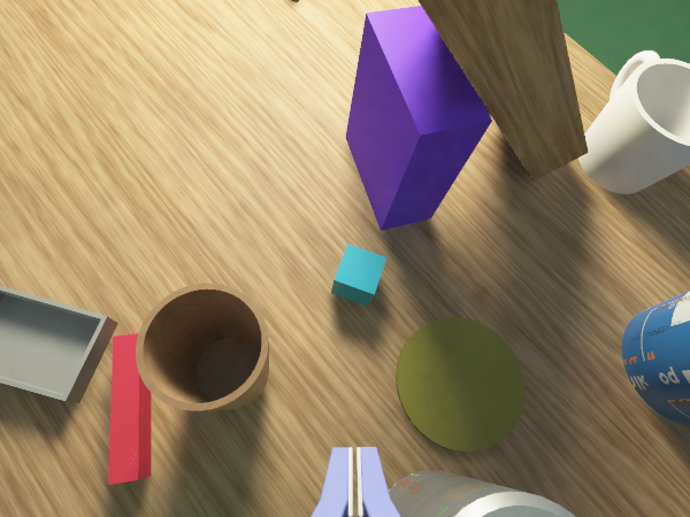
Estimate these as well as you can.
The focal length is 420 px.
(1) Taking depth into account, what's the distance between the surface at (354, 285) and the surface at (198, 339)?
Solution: 10cm
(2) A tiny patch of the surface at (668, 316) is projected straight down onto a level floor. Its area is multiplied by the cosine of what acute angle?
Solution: 87°
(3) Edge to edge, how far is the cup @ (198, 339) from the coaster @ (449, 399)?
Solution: 8cm
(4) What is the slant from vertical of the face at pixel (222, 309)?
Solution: 3°
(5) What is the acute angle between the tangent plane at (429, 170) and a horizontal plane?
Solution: 90°
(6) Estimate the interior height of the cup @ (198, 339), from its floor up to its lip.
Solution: 8cm
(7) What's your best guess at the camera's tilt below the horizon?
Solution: 66°
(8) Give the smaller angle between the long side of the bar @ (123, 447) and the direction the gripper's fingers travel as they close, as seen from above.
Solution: 82°
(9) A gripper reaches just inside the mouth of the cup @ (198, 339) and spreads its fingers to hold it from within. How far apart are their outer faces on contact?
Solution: 5cm
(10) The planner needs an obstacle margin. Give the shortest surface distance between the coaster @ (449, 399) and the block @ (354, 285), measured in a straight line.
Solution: 4cm
